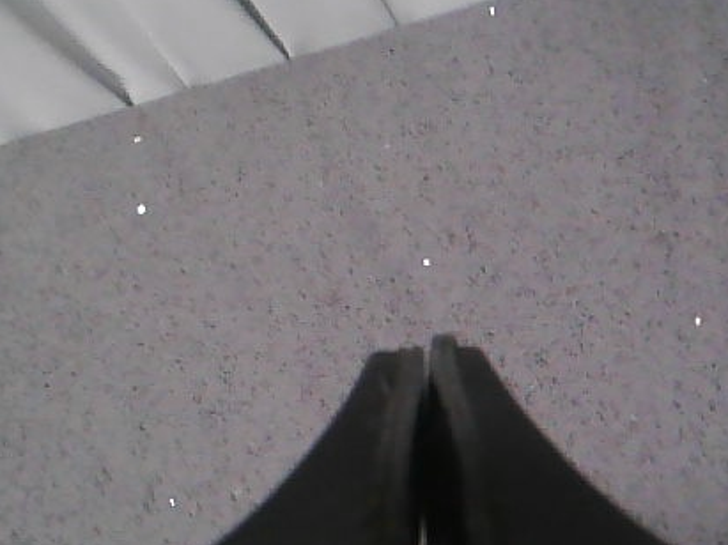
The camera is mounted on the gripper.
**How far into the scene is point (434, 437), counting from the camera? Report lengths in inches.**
Roughly 4.4 in

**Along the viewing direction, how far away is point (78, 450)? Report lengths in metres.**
Roughly 0.541 m

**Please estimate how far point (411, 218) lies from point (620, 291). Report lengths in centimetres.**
Roughly 14.2 cm

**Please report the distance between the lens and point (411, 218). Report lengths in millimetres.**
Roughly 543 mm

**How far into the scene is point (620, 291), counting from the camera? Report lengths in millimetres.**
Roughly 461 mm

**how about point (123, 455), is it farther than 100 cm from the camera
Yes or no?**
No

